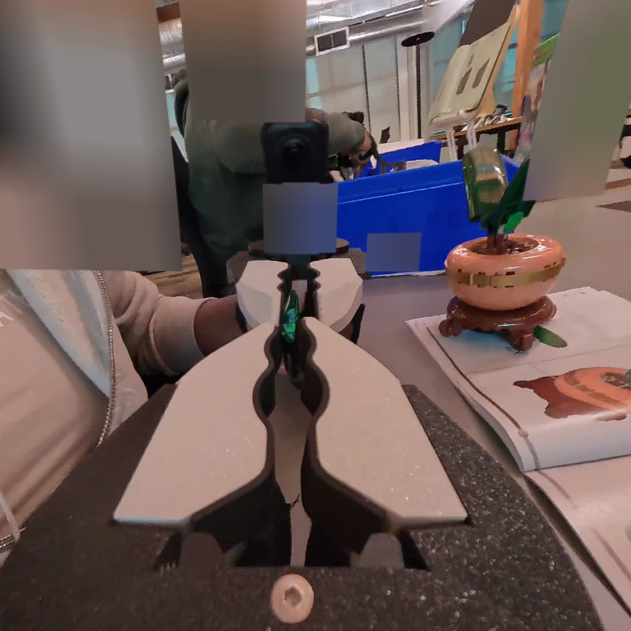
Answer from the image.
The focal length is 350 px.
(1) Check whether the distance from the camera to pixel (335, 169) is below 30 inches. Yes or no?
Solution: No
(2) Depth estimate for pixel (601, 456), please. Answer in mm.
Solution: 184 millimeters
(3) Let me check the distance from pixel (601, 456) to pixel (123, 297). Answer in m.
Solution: 0.399 meters
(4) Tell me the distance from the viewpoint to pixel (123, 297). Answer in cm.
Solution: 36.0 centimeters
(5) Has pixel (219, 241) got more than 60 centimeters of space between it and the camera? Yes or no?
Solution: Yes
